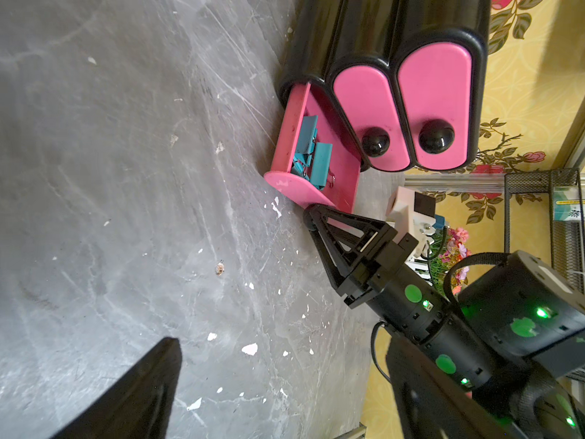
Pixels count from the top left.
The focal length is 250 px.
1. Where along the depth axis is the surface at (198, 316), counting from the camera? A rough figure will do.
8 inches
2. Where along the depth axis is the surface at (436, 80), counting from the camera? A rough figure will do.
8 inches
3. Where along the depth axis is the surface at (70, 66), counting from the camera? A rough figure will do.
5 inches
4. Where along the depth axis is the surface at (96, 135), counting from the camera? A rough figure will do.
6 inches
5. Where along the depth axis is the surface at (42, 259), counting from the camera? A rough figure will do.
5 inches
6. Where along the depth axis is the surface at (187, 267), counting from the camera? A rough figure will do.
8 inches
